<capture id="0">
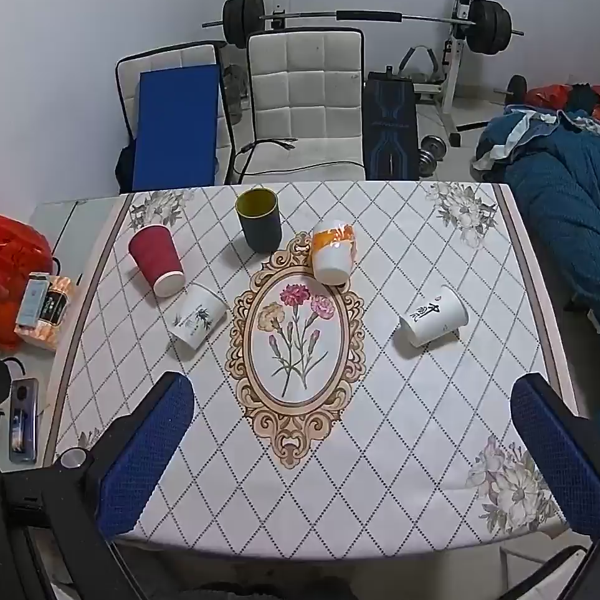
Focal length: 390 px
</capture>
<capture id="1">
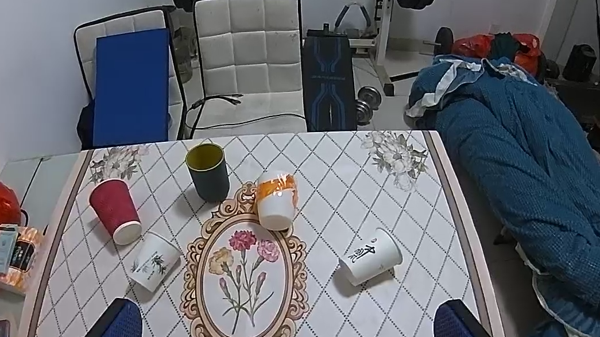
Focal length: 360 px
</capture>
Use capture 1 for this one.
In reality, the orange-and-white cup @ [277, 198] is seventy-four millimetres wide.
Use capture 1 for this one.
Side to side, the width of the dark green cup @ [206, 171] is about sixty-eight millimetres.
